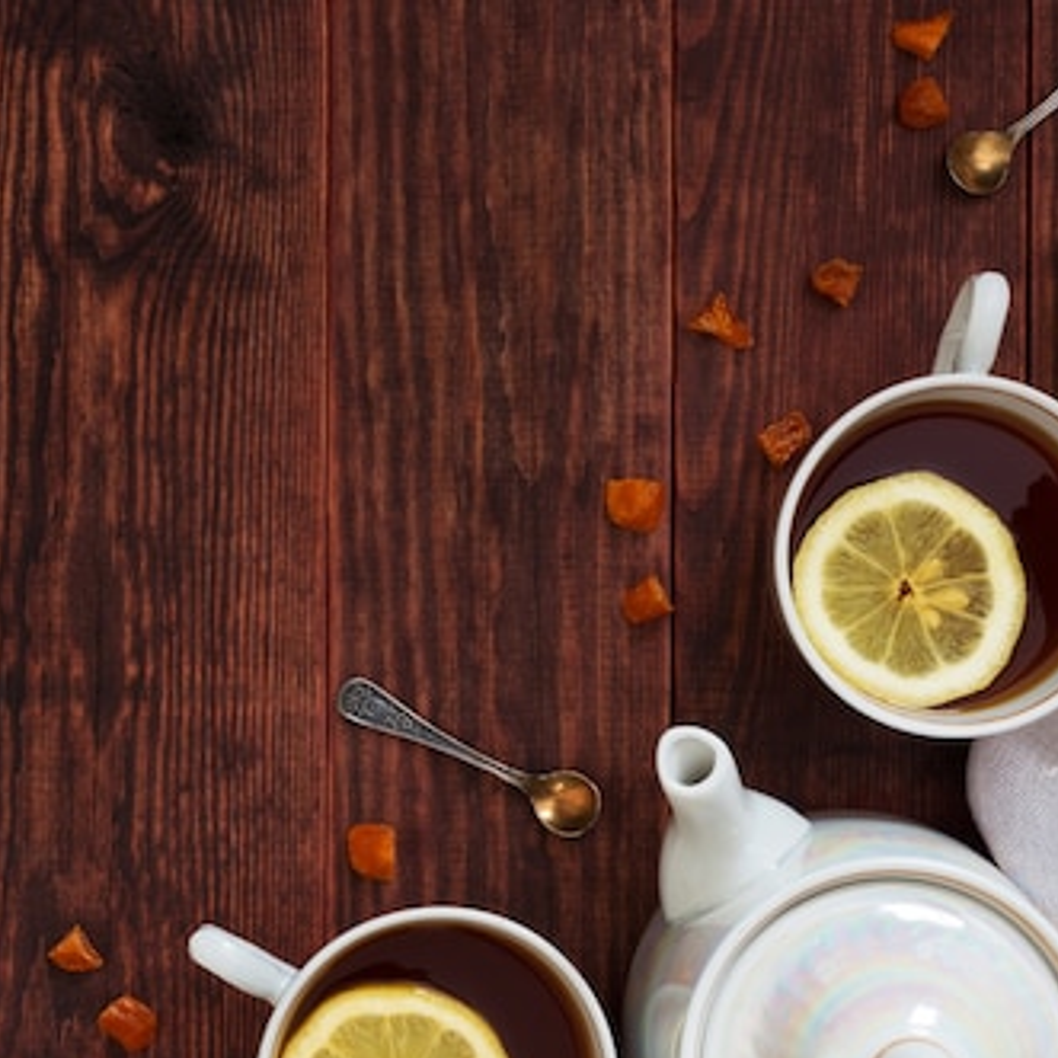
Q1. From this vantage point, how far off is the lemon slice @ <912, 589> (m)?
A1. 0.803 meters

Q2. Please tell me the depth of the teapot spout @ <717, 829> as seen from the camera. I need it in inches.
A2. 29.9 inches

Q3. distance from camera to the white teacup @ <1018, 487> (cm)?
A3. 81.0 centimeters

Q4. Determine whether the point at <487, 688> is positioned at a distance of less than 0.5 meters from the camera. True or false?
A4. false

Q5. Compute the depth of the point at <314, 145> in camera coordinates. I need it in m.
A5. 0.843 meters

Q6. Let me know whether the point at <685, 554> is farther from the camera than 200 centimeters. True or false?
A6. false

